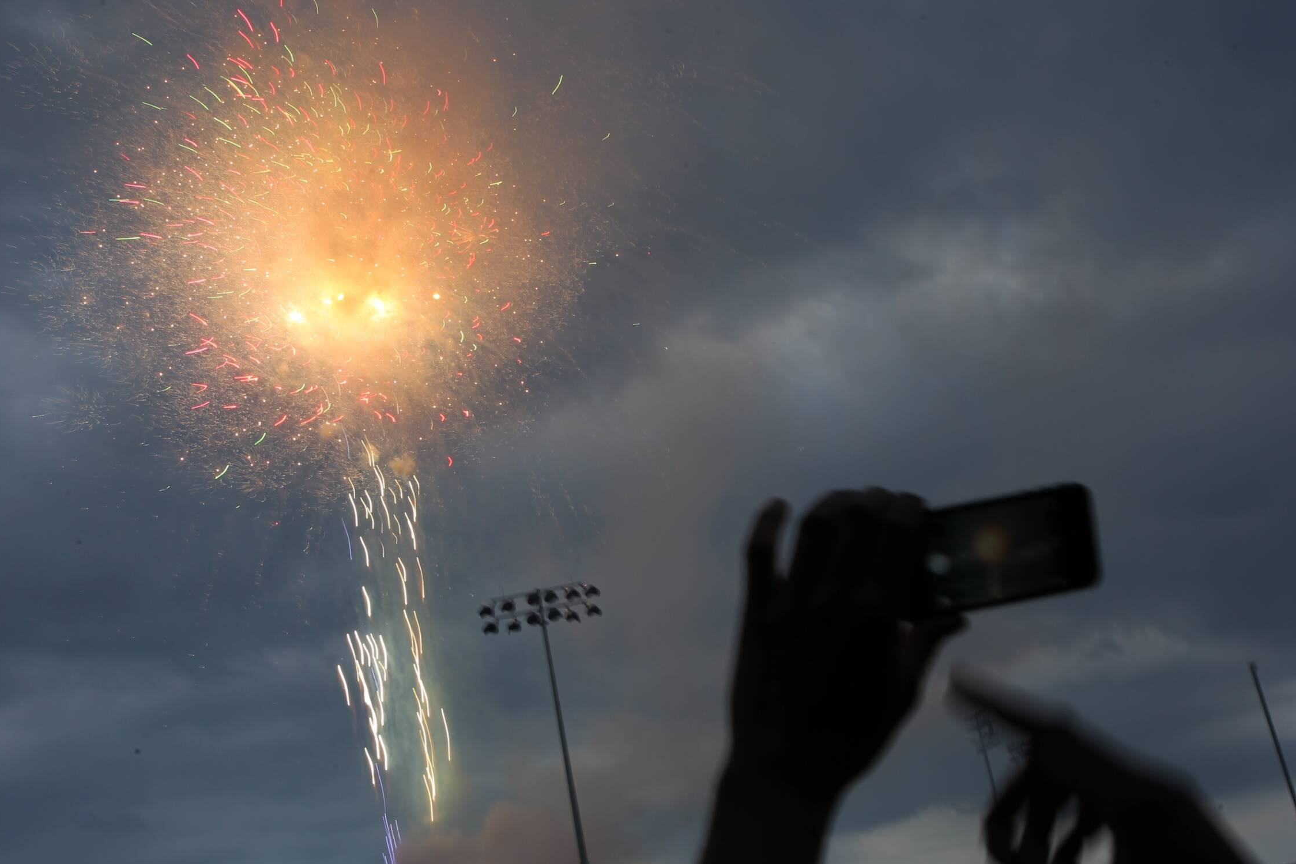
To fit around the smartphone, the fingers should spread 0.058 meters.
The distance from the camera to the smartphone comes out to 0.749 meters.
